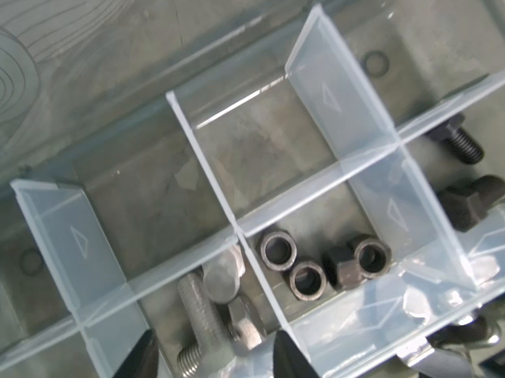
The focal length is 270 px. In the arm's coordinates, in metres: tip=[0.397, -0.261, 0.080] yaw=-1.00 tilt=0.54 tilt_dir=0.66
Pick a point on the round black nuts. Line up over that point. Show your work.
Round black nuts: pixel (307, 270)
Going straight down, the gripper lands at: (217, 290)
Offset right in the image ≈ 0.052 m
Offset up in the image ≈ 0.009 m
Image right, in the arm's axes = (cos(yaw), sin(yaw)) = (cos(-1.00), sin(-1.00)) = (0.540, -0.841)
Image up, in the arm's axes = (-sin(yaw), cos(yaw)) = (0.841, 0.540)
Move = offset right × image right + offset up × image up = 0.052 × (0.540, -0.841) + 0.009 × (0.841, 0.540) = (0.036, -0.039) m
Target = tip + move = (0.397, -0.261) + (0.036, -0.039) = (0.433, -0.300) m
Length of the move = √(0.036² + (-0.039)²) = 0.053 m
Already lined up (within 0.02 m)? 0.053 ≥ 0.02, so no
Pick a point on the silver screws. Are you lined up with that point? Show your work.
Silver screws: pixel (201, 323)
Going straight down, the gripper lands at: (217, 290)
Offset right in the image ≈ -0.010 m
Offset up in the image ≈ -0.020 m
Image right, in the arm's axes = (cos(yaw), sin(yaw)) = (cos(-1.00), sin(-1.00)) = (0.540, -0.841)
Image up, in the arm's axes = (-sin(yaw), cos(yaw)) = (0.841, 0.540)
Move = offset right × image right + offset up × image up = -0.010 × (0.540, -0.841) + (-0.020) × (0.841, 0.540) = (-0.022, -0.002) m
Target = tip + move = (0.397, -0.261) + (-0.022, -0.002) = (0.375, -0.263) m
Length of the move = √((-0.022)² + (-0.002)²) = 0.022 m
Lined up (within 0.02 m)? 0.022 ≥ 0.02, so no
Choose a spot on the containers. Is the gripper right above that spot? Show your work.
Containers: pixel (252, 139)
Going straight down, the gripper lands at: (217, 290)
Offset right in the image ≈ 0.021 m
Offset up in the image ≈ 0.081 m
Image right, in the arm's axes = (cos(yaw), sin(yaw)) = (cos(-1.00), sin(-1.00)) = (0.540, -0.841)
Image up, in the arm's axes = (-sin(yaw), cos(yaw)) = (0.841, 0.540)
Move = offset right × image right + offset up × image up = 0.021 × (0.540, -0.841) + 0.081 × (0.841, 0.540) = (0.079, 0.026) m
Target = tip + move = (0.397, -0.261) + (0.079, 0.026) = (0.476, -0.235) m
Length of the move = √(0.079² + 0.026²) = 0.083 m
Lined up (within 0.02 m)? 0.083 ≥ 0.02, so no
